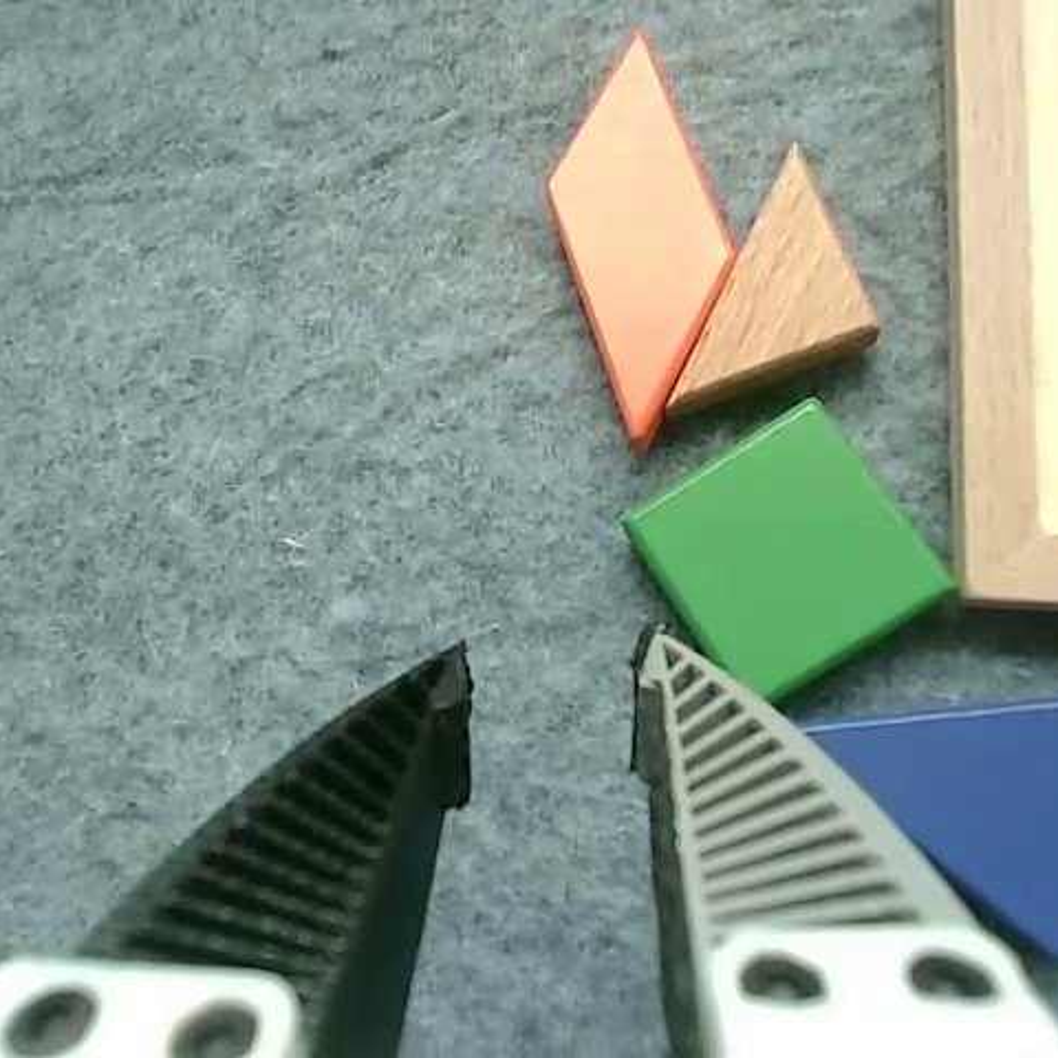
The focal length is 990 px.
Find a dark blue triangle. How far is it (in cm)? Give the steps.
Pixel: (1043, 796)
Edge pixels: (1017, 705), (1040, 949)
Size in pixels = sqrt((1040 - 1017)^2 + (949 - 705)^2) = 245 px
True size ≈ 3.1 cm
Depth = focal length * true size / size in pixels = 990 * 3.1 / 245 = 12.5 cm
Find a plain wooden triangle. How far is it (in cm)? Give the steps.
Pixel: (779, 298)
Edge pixels: (727, 279), (864, 346)
Size in pixels = sqrt((864 - 727)^2 + (346 - 279)^2) = 153 px
True size ≈ 2.3 cm
Depth = focal length * true size / size in pixels = 990 * 2.3 / 153 = 14.9 cm
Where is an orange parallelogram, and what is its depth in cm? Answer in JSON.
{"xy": [640, 232], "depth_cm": 16.2}
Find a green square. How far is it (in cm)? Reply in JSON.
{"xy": [790, 545], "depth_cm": 14.6}
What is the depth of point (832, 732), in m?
0.139
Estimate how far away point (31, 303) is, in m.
0.198
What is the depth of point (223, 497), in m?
0.179
